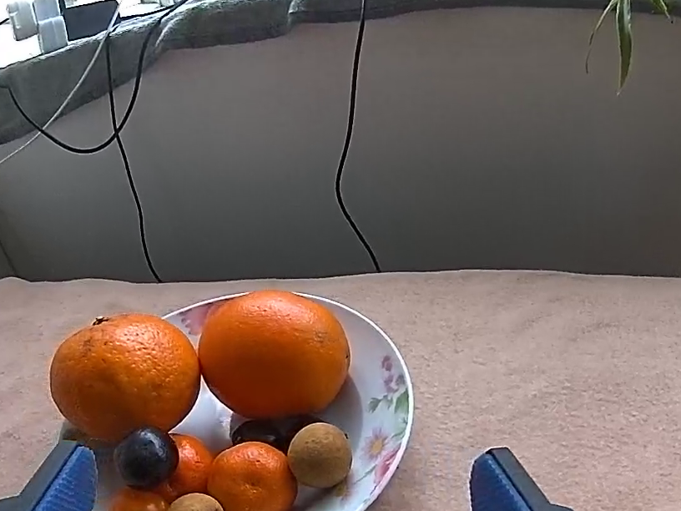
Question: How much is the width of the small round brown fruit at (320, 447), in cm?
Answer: 2.5 centimetres

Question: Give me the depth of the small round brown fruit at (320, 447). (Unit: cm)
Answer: 19.5 centimetres

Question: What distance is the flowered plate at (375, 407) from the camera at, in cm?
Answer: 23.2 centimetres

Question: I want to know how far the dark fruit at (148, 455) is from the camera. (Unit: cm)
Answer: 19.0 centimetres

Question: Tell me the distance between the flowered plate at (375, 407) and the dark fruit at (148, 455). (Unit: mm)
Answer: 105 millimetres

